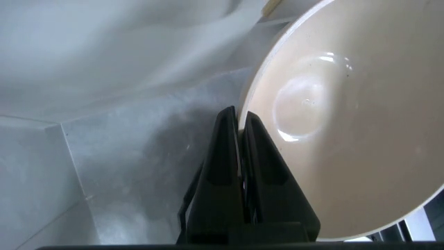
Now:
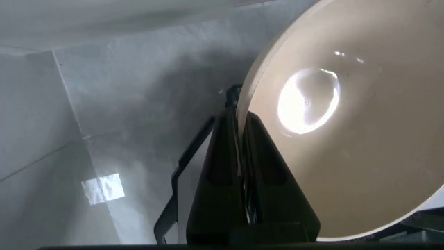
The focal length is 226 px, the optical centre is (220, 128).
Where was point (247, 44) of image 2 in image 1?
[221, 101]
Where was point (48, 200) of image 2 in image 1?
out of view
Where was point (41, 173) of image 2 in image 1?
[58, 231]
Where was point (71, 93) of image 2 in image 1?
[75, 158]
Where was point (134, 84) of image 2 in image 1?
[132, 143]
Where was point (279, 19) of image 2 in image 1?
[242, 80]
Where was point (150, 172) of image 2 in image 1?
[150, 223]
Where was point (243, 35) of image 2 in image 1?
[217, 95]
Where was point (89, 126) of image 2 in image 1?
[91, 187]
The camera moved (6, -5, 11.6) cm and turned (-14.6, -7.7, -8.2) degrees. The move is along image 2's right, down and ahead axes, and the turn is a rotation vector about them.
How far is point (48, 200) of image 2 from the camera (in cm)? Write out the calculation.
Match in image 1: out of view, so can't triangulate
Depth by eye: about 45.9 cm
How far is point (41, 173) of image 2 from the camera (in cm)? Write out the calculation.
Match in image 1: (58, 231)
Lens distortion: small
With the camera's turn undone = (58, 231) rotated by (14.6, 7.7, 8.2) degrees = (101, 144)
Parallax in x = 101 - 41 = 60 px
Pixels from centre = 101 - 220 = -119 px
Depth = (focal length * move right - pixels from centre * move ahead) / parallax = (226 * 6 - (-119) * 11.6) / 60 = (1356 - (-1380.4)) / 60 = 2736.4 / 60 = 45.6 cm
